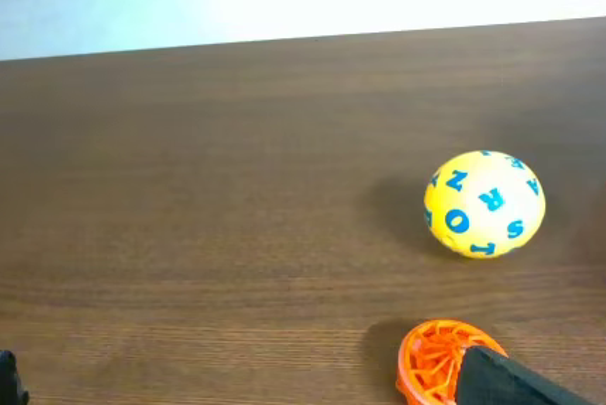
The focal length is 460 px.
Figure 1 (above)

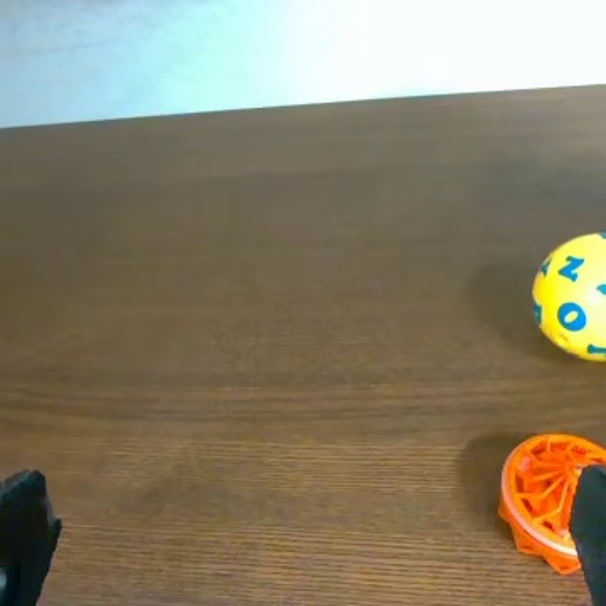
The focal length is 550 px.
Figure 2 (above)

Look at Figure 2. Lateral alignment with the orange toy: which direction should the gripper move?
right
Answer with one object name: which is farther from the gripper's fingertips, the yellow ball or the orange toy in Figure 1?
the yellow ball
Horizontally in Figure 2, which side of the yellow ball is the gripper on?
left
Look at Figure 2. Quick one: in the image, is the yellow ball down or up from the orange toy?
up
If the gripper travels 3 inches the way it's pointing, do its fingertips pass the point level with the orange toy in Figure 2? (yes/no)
no
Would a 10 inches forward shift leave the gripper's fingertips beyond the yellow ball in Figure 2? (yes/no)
yes
